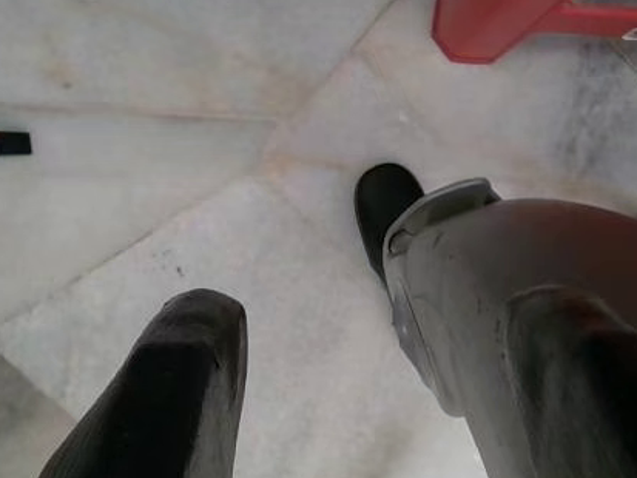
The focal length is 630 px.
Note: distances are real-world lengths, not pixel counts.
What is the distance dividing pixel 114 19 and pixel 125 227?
20.1 cm

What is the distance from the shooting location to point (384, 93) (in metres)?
0.614

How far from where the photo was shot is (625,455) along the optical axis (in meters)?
0.064

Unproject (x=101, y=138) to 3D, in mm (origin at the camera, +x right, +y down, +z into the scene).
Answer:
(-214, -99, 628)

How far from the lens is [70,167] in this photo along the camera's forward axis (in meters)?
0.631

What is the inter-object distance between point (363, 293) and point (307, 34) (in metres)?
0.257

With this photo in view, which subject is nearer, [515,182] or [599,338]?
[599,338]

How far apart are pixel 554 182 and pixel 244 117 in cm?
31.1

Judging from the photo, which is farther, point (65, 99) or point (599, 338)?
point (65, 99)

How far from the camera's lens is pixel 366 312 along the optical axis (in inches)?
24.89

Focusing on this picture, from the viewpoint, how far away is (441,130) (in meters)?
0.616

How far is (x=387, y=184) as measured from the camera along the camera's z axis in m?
0.605

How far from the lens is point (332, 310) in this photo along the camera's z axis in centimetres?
63.4

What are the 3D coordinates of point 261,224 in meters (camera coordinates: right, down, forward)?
(-0.057, -0.014, 0.630)

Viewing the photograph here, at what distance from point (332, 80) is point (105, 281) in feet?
0.993

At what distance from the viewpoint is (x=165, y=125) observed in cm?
62.4

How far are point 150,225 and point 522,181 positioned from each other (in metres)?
0.372

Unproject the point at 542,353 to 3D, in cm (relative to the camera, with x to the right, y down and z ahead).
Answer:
(3.1, 1.6, 8.6)

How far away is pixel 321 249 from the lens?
2.065ft

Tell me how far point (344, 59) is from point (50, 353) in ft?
1.387
